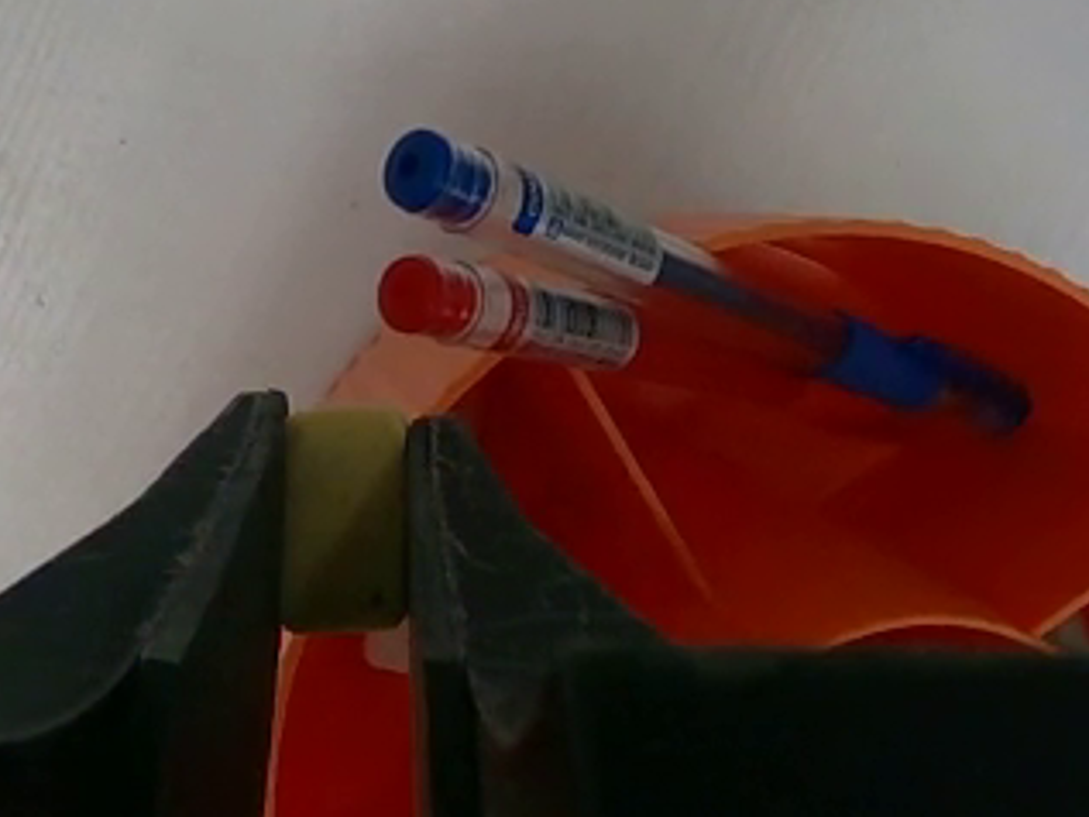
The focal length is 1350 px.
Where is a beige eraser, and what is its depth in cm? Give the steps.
Position in the image: (341, 544)
Edges: (341, 634), (345, 411)
Apparent span = √((345 − 341)² + (634 − 411)²) = 223 px
Actual span ≈ 2.2 cm
Depth = focal length × actual span ÷ apparent span = 1350 × 2.2 ÷ 223 = 13.3 cm
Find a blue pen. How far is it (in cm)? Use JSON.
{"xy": [685, 255], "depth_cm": 16.1}
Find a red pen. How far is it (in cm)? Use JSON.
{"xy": [506, 310], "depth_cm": 14.2}
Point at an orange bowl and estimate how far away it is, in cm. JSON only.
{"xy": [925, 468], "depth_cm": 22.7}
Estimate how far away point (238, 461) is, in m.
0.122
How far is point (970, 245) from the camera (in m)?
0.173
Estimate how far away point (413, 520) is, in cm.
11.5
